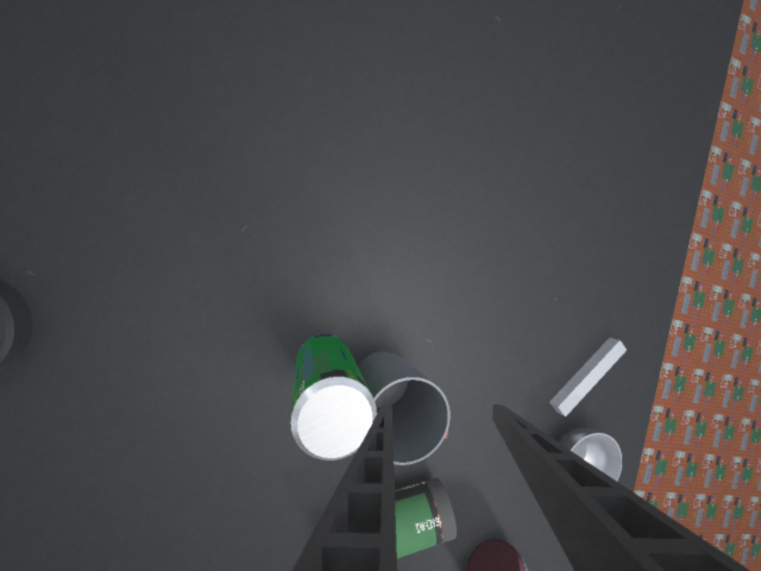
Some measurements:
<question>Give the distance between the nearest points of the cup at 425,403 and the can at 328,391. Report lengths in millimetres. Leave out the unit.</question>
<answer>5</answer>
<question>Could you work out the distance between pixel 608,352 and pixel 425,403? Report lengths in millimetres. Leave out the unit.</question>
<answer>259</answer>
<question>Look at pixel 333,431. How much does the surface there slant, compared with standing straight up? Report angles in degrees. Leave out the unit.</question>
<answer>90</answer>
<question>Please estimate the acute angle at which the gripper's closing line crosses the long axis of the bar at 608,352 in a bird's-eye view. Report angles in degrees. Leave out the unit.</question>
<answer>40</answer>
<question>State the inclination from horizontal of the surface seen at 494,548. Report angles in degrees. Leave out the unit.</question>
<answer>90</answer>
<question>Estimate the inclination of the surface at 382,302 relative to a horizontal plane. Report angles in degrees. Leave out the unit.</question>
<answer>0</answer>
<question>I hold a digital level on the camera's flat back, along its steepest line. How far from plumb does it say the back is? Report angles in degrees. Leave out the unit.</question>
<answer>76</answer>
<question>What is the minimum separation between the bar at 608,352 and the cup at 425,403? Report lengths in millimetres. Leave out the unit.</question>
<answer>188</answer>
